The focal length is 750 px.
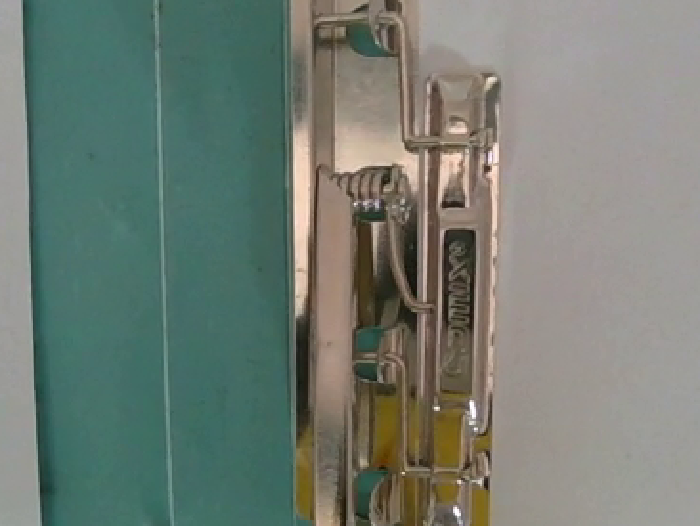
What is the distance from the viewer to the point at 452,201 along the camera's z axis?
10.4cm

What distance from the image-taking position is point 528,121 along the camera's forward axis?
111mm

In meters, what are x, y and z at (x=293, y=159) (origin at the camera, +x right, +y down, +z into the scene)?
(-0.008, -0.014, 0.104)

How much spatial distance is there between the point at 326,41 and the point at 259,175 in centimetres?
2.1

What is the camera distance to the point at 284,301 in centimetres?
11.1

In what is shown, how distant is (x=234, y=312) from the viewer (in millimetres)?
113

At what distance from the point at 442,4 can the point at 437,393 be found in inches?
2.23

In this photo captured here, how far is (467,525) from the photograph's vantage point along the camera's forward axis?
4.20 inches

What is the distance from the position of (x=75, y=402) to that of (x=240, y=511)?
0.032 meters

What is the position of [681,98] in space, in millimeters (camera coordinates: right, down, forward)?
(48, -24, 109)

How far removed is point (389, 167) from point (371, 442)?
0.038 meters

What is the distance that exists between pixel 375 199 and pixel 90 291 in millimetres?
49

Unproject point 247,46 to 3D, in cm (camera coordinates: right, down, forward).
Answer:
(-1.5, -3.2, 11.5)

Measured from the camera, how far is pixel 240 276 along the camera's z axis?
112 millimetres

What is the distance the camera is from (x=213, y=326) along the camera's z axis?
0.372ft

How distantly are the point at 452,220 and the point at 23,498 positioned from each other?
3.22 inches

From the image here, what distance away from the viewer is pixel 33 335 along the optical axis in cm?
11.9

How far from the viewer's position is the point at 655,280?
0.109 m
